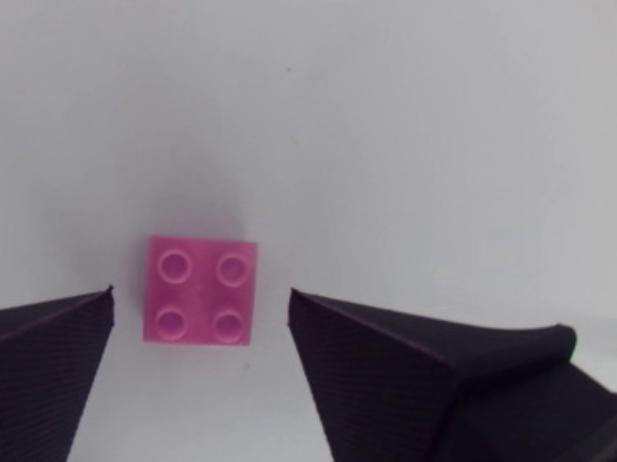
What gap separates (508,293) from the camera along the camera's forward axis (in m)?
0.17

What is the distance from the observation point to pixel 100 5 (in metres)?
0.11

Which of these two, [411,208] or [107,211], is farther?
[411,208]

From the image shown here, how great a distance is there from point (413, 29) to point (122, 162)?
0.454ft

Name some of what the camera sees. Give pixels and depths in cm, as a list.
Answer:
- red brick (202, 291): 10.0 cm

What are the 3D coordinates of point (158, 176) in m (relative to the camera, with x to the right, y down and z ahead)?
(-0.048, -0.018, 0.115)

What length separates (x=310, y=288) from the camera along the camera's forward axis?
0.439ft

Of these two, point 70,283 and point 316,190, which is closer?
point 70,283

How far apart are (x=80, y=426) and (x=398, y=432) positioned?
110 millimetres

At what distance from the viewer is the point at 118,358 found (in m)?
0.11

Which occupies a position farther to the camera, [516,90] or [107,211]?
[516,90]

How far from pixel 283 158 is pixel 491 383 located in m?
0.10

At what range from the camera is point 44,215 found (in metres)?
0.10

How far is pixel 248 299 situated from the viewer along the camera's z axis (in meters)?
0.10

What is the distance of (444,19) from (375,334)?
6.41 inches

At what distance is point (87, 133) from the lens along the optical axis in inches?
4.17

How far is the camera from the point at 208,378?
0.399ft

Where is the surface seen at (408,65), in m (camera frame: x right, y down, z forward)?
(0.047, -0.069, 0.150)
